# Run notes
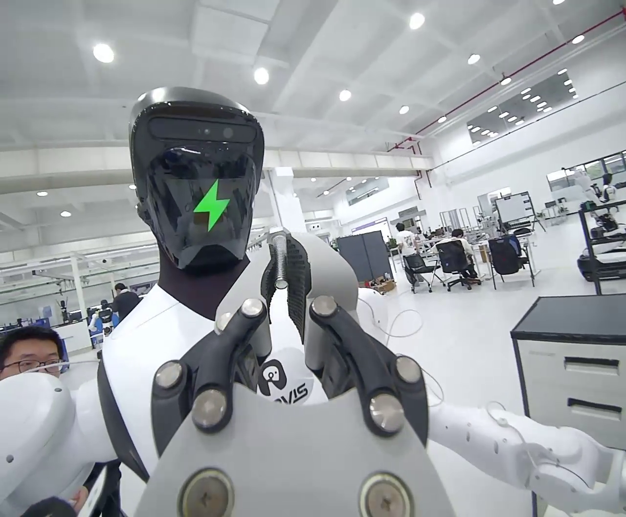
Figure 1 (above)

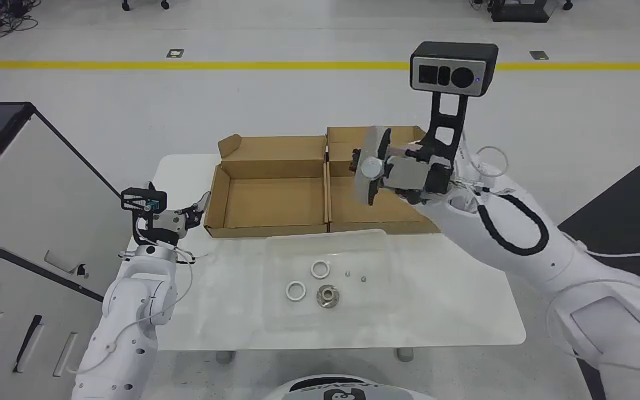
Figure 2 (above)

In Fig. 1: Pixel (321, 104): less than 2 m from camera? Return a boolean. false
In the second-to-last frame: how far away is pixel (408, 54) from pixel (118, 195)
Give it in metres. Pixel (408, 54) lies at a distance from pixel (118, 195) of about 6.30 m.
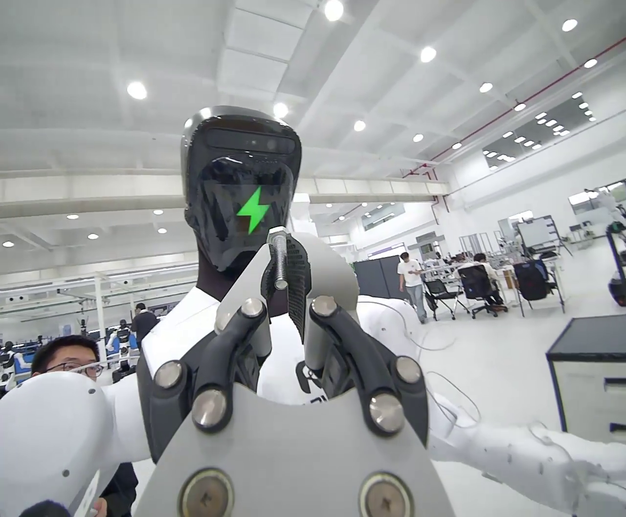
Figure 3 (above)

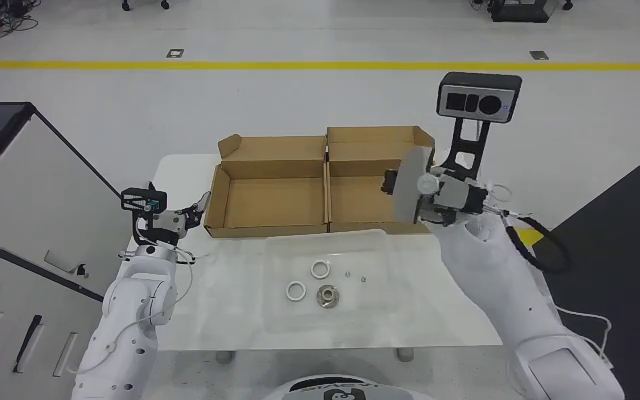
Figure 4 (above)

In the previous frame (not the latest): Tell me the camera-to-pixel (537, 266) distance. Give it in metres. The distance between the lens and pixel (537, 266) is 2.34 m.
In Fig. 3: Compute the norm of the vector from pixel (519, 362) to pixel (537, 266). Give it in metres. The actual distance between pixel (519, 362) and pixel (537, 266) is close to 1.19 m.
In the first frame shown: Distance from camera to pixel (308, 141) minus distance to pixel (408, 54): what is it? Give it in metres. Pixel (308, 141) is farther from the camera than pixel (408, 54) by 1.89 m.
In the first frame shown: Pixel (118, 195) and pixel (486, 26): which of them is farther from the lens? Between pixel (118, 195) and pixel (486, 26), the object deeper in the scene is pixel (118, 195).
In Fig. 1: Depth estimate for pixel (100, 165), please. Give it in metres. Relative to the camera, pixel (100, 165) sits at a depth of 3.88 m.
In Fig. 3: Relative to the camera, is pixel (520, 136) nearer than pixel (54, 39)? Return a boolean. false
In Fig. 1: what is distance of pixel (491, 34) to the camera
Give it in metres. Pixel (491, 34) is at a depth of 3.62 m.
